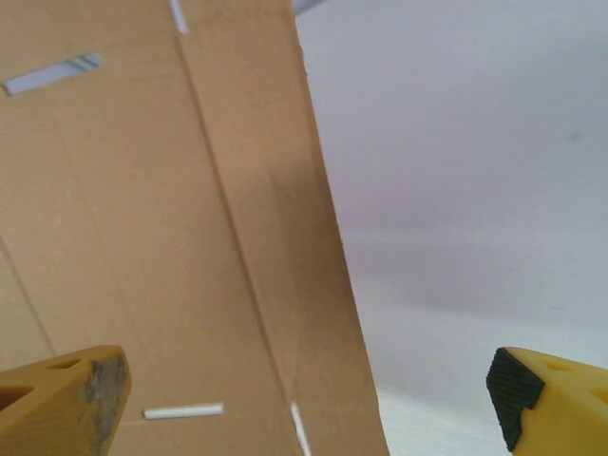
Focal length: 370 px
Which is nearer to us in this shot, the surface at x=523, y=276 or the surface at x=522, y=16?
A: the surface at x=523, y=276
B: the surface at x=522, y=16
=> A: the surface at x=523, y=276
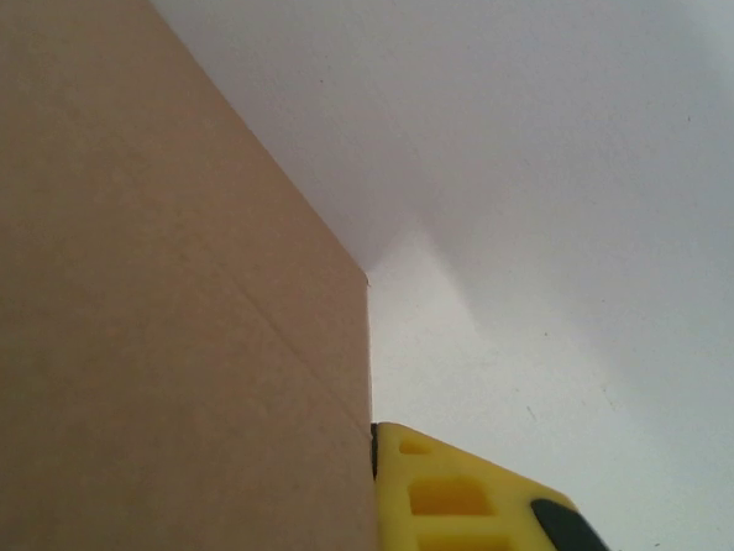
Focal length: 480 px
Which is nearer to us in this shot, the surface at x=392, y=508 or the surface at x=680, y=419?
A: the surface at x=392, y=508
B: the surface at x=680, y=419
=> A: the surface at x=392, y=508
